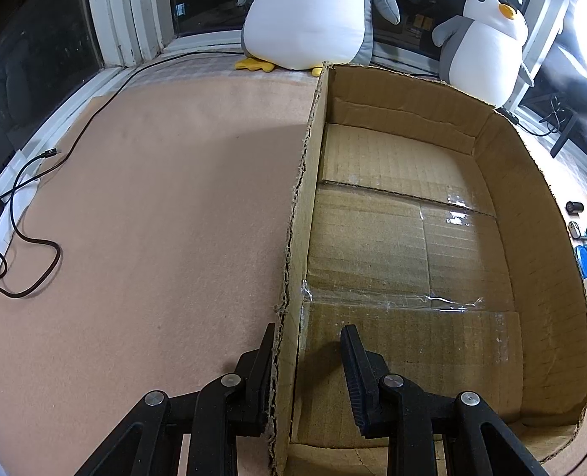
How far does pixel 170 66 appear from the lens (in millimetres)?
334

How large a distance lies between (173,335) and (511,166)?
277 mm

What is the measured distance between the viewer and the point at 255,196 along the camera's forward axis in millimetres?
177

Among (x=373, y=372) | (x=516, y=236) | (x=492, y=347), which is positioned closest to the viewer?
(x=373, y=372)

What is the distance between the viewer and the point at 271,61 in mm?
287

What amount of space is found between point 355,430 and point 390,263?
0.099 metres

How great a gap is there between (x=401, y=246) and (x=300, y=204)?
8.5 centimetres

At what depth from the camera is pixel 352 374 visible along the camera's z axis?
8.6 cm

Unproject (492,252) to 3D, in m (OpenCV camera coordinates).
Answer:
(0.150, 0.007, 0.154)

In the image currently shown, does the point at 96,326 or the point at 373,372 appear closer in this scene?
the point at 373,372

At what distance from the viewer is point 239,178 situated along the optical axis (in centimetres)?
18.6

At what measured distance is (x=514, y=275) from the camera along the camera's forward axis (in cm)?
13.9

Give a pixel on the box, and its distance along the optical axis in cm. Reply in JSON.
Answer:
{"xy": [394, 245], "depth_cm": 15.5}

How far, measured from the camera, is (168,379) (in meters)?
0.115

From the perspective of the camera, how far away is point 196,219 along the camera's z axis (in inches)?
6.57

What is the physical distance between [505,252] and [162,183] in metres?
0.279

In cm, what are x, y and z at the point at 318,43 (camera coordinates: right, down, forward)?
(2.5, -24.2, 25.2)

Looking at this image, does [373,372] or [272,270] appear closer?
[373,372]
